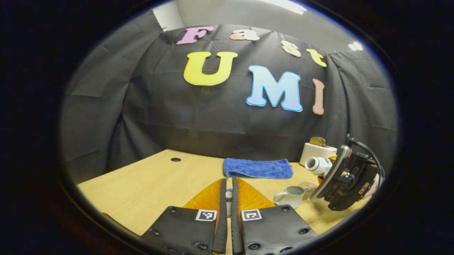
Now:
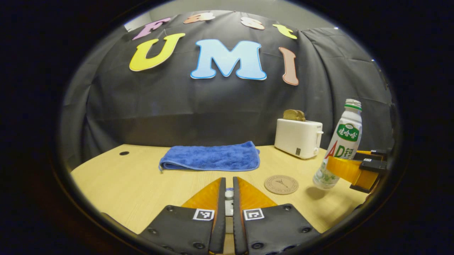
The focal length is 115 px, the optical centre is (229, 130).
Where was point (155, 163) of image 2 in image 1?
[215, 172]
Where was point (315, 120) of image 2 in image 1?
[332, 145]
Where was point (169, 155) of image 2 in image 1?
[231, 166]
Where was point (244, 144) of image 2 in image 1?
[281, 161]
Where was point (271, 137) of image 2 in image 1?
[298, 156]
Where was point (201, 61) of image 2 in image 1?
[255, 88]
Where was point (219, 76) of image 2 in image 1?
[268, 105]
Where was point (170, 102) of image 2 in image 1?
[227, 121]
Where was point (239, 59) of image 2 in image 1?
[284, 91]
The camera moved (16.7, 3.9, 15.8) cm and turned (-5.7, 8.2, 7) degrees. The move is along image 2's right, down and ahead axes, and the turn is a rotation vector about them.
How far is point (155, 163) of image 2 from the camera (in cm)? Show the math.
Match in image 1: (215, 172)
Lens distortion: too large to triangulate
Depth by eye ≈ 34.5 cm
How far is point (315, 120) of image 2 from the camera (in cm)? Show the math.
Match in image 1: (332, 145)
Lens distortion: too large to triangulate
Depth by eye ≈ 59.5 cm
